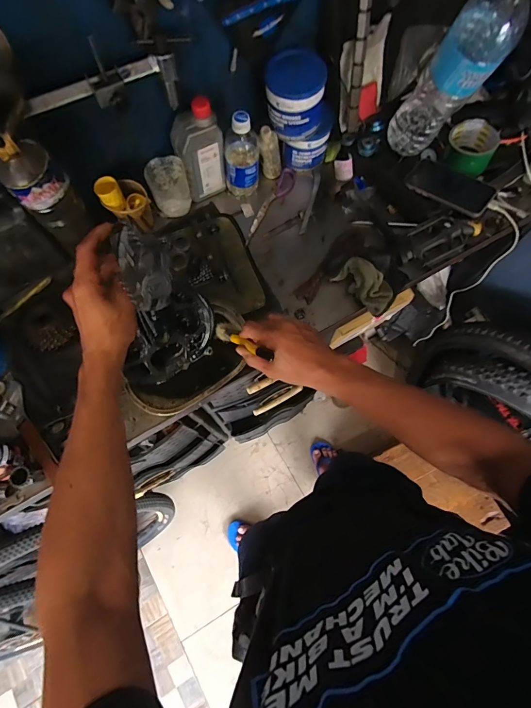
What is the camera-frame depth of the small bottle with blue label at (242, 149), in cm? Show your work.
Edge pixels: (242, 110), (242, 197)
Real span across the line of sight ~ 16.1 cm
Span in pixels = 197 - 110 = 87 px
Focal length ~ 370 px
Depth = focal length * real span / span in pixels = 370 * 16.1 / 87 = 68.5 cm
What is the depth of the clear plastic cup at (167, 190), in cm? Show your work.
Edge pixels: (160, 157), (175, 218)
Real span across the line of sight ~ 12.0 cm
Span in pixels = sqrt((175 - 160)**2 + (218 - 157)**2) = 63 px
Depth = focal length * real span / span in pixels = 370 * 12.0 / 63 = 70.5 cm
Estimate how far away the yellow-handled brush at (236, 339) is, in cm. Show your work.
Edge pixels: (215, 328), (274, 354)
Real span across the line of sight ~ 9.3 cm
Span in pixels = sqrt((274 - 215)**2 + (354 - 328)**2) = 64 px
Depth = focal length * real span / span in pixels = 370 * 9.3 / 64 = 53.8 cm
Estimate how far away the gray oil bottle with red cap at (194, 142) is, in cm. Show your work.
Edge pixels: (191, 101), (225, 190)
Real span across the line of sight ~ 17.2 cm
Span in pixels = sqrt((225 - 191)**2 + (190 - 101)**2) = 95 px
Depth = focal length * real span / span in pixels = 370 * 17.2 / 95 = 67.0 cm
